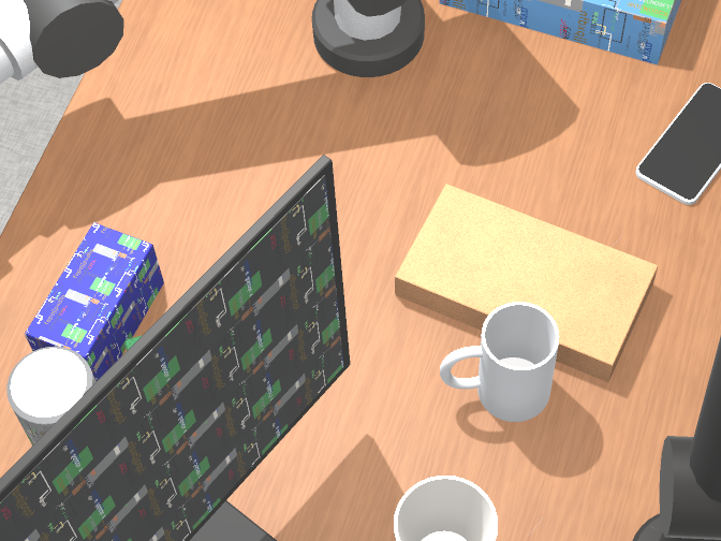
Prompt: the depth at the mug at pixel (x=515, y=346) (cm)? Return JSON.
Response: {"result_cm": 140}

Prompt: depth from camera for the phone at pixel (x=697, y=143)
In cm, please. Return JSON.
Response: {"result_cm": 153}

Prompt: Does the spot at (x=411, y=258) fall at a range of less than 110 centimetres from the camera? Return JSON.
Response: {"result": false}

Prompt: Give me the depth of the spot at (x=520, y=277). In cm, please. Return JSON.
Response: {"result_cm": 142}

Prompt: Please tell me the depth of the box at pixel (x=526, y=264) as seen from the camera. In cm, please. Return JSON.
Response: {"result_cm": 143}

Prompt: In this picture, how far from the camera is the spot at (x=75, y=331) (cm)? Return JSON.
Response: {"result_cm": 137}

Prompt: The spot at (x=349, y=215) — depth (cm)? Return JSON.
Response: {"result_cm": 151}

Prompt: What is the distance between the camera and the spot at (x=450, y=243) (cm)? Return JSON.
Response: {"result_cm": 145}

